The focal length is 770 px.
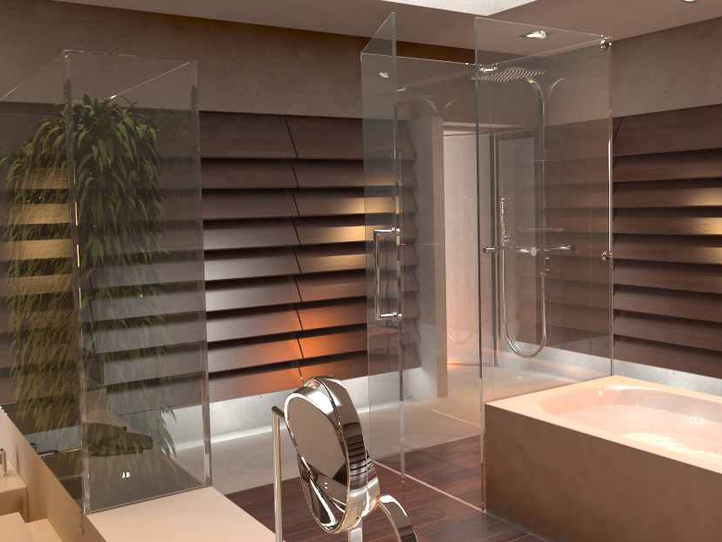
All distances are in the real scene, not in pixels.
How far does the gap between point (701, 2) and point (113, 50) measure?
3.38m

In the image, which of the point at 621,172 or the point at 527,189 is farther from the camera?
the point at 621,172

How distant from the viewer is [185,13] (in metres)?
4.34

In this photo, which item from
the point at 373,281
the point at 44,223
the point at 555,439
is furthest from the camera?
the point at 373,281

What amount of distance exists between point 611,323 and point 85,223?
2827 mm

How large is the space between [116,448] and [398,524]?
118 centimetres

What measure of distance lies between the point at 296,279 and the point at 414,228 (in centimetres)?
115

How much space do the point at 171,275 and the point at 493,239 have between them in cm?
176

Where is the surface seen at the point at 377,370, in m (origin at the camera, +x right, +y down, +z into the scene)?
(0.08, 0.50, 3.92)

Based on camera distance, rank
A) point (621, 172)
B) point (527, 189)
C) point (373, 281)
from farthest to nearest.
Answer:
point (621, 172)
point (373, 281)
point (527, 189)

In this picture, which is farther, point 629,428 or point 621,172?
point 621,172

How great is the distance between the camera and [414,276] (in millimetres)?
4357

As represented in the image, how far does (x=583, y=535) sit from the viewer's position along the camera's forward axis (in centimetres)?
306

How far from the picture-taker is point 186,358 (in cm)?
216

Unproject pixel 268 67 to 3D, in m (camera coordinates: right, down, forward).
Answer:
(-0.60, -1.31, 4.97)

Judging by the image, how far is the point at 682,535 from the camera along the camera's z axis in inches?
106

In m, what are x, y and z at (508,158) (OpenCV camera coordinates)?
(0.67, -0.51, 3.50)

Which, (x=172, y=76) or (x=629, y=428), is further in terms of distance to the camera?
(x=629, y=428)

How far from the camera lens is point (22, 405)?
2.73 m

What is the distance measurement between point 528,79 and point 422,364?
1716 mm

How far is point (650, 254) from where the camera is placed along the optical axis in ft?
18.1

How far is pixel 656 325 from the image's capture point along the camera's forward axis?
5.57 m

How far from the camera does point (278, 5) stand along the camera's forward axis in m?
4.22
